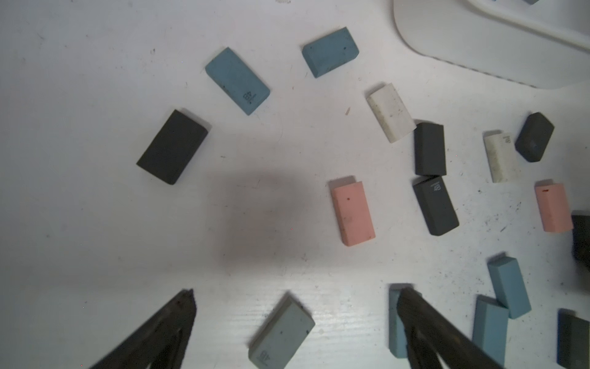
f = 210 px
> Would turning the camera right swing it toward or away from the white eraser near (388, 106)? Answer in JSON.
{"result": "toward"}
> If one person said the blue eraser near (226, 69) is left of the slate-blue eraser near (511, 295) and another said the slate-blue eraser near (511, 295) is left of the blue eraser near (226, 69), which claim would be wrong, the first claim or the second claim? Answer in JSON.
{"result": "the second claim"}
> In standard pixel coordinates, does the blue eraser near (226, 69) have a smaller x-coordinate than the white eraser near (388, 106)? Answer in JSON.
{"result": "yes"}
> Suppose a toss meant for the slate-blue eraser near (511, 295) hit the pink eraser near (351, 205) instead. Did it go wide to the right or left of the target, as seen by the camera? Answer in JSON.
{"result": "left"}
